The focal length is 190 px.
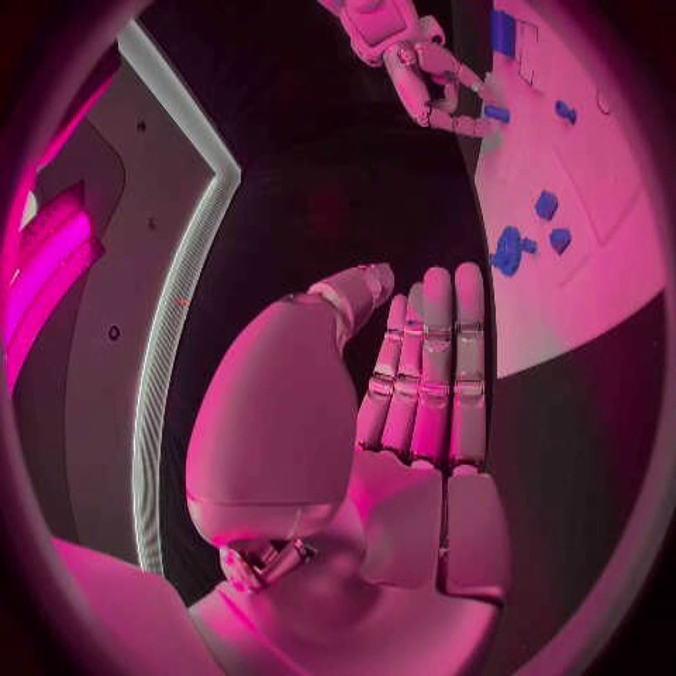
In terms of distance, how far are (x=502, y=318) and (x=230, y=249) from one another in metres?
1.53

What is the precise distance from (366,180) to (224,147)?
1.59 m

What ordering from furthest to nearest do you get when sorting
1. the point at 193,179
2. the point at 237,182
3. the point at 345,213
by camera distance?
1. the point at 237,182
2. the point at 193,179
3. the point at 345,213

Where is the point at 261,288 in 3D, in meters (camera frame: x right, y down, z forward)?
(-0.428, -0.217, 0.985)

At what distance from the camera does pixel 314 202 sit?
944 mm

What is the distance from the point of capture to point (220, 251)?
1292 millimetres

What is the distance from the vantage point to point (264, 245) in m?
1.05

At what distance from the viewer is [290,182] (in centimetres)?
108.1

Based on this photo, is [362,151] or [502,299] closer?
[502,299]

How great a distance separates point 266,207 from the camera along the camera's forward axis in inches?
44.60

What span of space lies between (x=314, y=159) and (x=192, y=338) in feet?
4.46

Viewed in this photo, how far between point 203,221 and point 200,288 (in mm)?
503

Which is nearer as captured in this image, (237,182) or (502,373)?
(502,373)

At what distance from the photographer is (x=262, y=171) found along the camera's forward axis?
1.31 m

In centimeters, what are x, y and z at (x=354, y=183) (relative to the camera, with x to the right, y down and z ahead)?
(7.6, -62.8, 85.7)

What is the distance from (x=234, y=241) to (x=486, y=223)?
1.47 meters

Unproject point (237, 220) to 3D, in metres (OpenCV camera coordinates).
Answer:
(-0.811, -0.745, 1.288)

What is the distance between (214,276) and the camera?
1241 mm

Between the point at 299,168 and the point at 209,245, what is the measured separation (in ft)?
3.27

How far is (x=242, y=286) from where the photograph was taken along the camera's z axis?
1.06m

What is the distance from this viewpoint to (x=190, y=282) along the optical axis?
131.8cm

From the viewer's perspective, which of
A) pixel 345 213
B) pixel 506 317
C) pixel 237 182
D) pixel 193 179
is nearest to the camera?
pixel 506 317

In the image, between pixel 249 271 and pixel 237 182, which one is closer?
pixel 249 271
